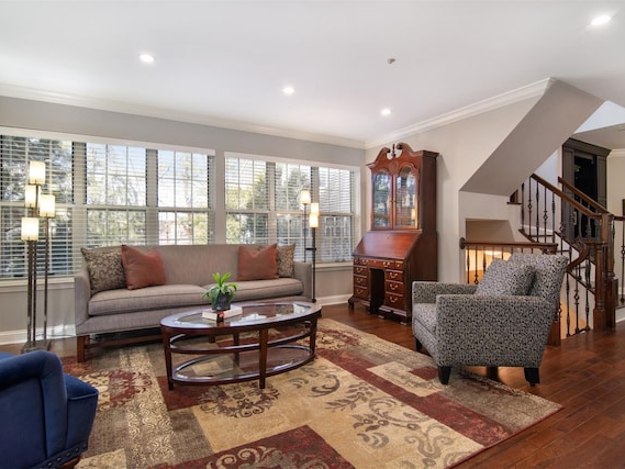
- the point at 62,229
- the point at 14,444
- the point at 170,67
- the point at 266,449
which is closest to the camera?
the point at 14,444

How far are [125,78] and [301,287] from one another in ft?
9.46

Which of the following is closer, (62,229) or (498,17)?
(498,17)

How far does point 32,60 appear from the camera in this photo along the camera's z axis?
284 centimetres

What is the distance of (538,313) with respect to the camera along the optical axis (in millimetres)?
2429

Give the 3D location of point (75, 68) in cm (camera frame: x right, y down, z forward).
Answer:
(-215, -150, 300)

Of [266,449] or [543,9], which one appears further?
[543,9]

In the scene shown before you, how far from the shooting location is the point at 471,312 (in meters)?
2.41

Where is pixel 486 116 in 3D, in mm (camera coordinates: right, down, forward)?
(1982, -1348, 4014)

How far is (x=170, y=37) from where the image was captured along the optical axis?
256 cm

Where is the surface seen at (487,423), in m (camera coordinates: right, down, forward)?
(0.99, 1.07, 1.99)

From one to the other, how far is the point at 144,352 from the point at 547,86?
4622mm

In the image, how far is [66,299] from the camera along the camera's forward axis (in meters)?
3.58

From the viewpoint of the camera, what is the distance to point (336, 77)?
129 inches

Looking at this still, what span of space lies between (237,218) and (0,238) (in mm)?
2537

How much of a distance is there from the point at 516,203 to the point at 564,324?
1.72 m

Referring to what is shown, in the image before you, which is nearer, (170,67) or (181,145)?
(170,67)

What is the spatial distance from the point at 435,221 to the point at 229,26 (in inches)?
130

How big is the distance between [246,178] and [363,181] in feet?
6.56

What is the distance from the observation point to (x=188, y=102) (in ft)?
12.6

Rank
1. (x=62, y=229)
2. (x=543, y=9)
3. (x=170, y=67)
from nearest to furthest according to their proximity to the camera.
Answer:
(x=543, y=9)
(x=170, y=67)
(x=62, y=229)

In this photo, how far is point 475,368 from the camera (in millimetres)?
2848

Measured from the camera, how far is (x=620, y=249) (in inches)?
260
